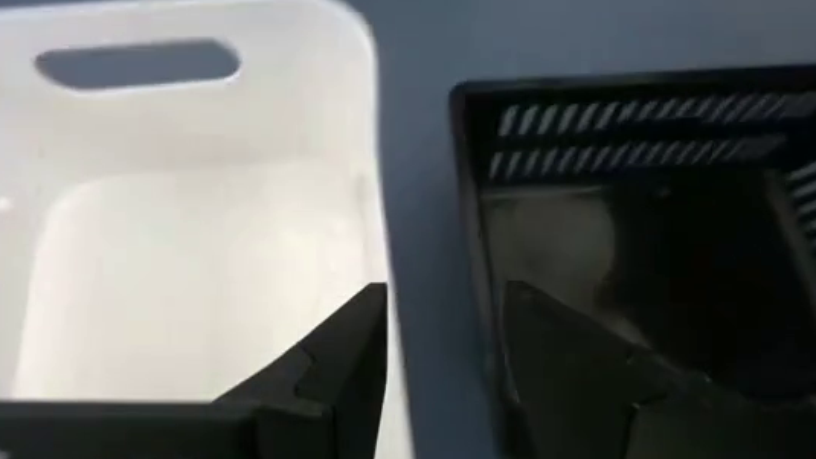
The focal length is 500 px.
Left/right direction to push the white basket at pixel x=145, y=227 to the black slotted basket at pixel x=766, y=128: right.
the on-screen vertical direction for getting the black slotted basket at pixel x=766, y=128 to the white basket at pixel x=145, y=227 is down
